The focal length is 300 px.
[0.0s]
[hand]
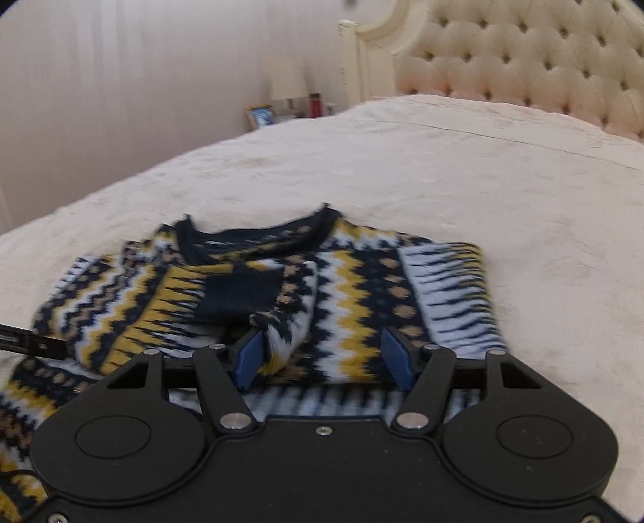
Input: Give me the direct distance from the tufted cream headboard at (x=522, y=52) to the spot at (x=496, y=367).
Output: Approximately 106.5 centimetres.
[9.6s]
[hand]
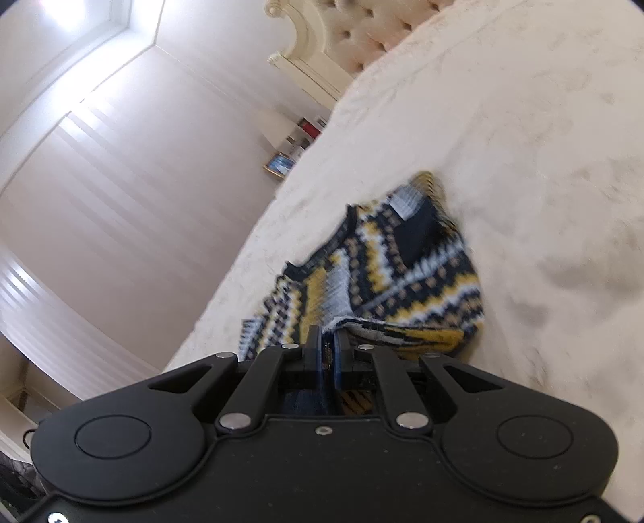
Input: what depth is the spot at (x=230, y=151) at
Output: Roughly 156.3 centimetres.
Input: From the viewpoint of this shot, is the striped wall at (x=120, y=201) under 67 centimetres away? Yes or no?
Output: no
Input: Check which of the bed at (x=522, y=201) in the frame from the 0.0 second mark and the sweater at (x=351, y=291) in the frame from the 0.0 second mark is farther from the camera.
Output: the bed
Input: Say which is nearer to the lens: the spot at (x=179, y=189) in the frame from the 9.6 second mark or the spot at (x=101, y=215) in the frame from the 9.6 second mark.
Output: The spot at (x=101, y=215) in the frame from the 9.6 second mark is the nearer one.
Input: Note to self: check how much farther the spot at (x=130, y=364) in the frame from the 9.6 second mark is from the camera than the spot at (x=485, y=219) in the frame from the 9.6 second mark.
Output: Looks like 93.9 centimetres.
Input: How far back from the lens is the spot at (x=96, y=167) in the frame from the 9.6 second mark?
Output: 113.6 centimetres or so.
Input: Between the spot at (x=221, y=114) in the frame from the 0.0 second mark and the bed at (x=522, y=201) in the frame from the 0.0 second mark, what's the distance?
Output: It comes to 139.5 centimetres.
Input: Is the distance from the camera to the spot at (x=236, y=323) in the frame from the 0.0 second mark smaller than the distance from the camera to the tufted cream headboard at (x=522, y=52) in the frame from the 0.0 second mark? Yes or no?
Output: yes
